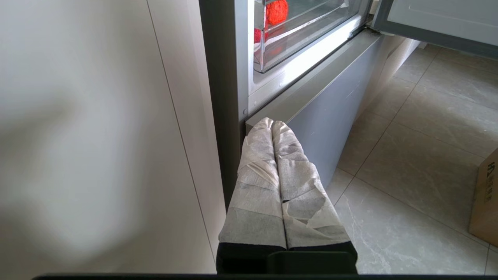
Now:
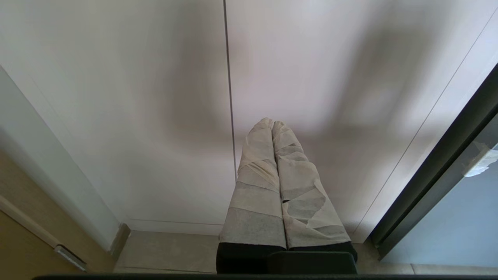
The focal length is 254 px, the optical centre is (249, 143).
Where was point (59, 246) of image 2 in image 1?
out of view
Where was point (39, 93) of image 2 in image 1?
out of view
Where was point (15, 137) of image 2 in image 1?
out of view
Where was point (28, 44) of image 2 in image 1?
out of view
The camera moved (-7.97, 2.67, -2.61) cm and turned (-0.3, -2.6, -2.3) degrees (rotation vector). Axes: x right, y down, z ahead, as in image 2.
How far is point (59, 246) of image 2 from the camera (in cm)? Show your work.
Same point in image 1: out of view, so can't triangulate
Depth by eye: about 63.8 cm
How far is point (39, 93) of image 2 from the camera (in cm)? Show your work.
Same point in image 1: out of view, so can't triangulate
Depth by eye: about 56.4 cm
